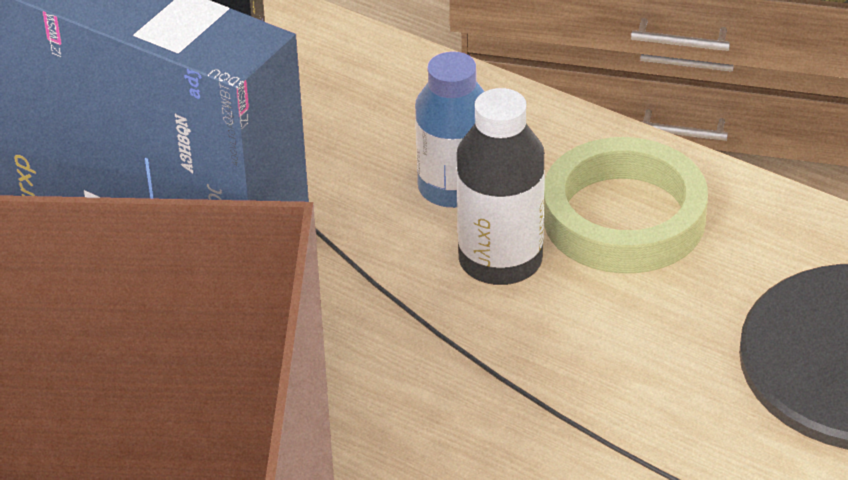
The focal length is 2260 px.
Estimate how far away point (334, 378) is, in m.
1.331
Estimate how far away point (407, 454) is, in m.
1.286
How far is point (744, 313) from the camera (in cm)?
136.4
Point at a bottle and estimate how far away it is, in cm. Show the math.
Pixel: (444, 124)
Endpoints: (415, 120), (466, 133)
Apparent size = √((466 − 415)² + (133 − 120)²) = 53 px
Actual size ≈ 3.3 cm
Distance from the camera = focal length × actual size ÷ apparent size = 2260 × 3.3 ÷ 53 = 140.7 cm
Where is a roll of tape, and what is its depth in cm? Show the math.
Pixel: (625, 243)
Endpoints: (544, 205), (706, 205)
Apparent size = 706 − 544 = 162 px
Actual size ≈ 10.0 cm
Distance from the camera = focal length × actual size ÷ apparent size = 2260 × 10.0 ÷ 162 = 139.5 cm
